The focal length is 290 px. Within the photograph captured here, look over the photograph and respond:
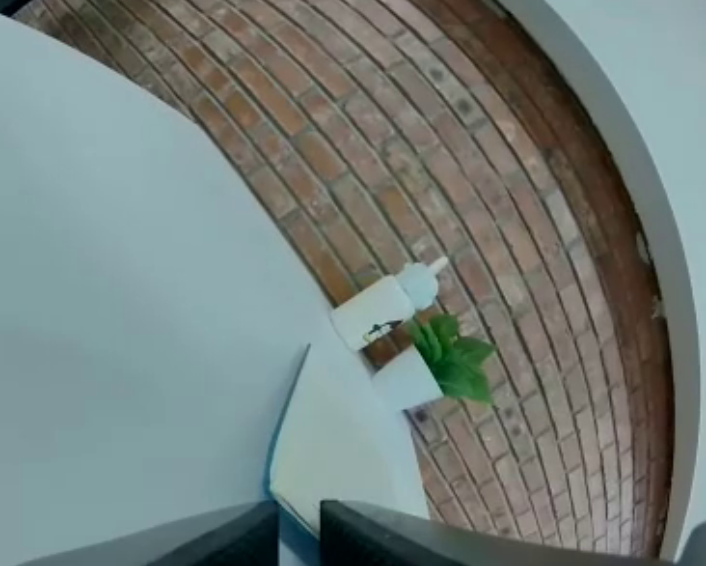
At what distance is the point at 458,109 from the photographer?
58.8cm

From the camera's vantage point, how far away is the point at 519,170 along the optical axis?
59.3 cm

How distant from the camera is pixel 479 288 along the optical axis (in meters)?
0.607

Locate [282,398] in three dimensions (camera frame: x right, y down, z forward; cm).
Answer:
(-5.0, 8.4, 19.5)

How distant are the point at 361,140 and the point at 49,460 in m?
0.653

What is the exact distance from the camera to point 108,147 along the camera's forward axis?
0.194 meters

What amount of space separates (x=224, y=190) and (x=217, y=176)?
32 millimetres

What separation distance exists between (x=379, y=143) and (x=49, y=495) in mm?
663

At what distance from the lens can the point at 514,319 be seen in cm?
61.0

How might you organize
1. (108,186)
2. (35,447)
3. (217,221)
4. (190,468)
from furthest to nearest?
(217,221) > (108,186) > (190,468) > (35,447)

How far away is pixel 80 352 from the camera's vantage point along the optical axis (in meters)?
0.079

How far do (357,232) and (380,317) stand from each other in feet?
0.652

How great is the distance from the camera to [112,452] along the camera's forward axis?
0.066 metres

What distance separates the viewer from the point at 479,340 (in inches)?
18.90

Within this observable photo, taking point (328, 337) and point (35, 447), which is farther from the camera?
point (328, 337)

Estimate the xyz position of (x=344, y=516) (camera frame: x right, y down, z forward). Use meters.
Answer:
(0.000, 0.075, 0.075)

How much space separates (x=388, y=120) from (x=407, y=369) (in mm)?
486

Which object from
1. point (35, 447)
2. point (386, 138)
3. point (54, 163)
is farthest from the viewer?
point (386, 138)

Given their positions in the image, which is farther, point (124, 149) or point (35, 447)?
point (124, 149)

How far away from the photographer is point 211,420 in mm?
120

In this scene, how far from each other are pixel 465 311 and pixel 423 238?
17.3 cm

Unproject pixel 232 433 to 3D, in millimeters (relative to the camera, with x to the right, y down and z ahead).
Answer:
(-61, 76, 127)

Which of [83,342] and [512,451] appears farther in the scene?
[512,451]
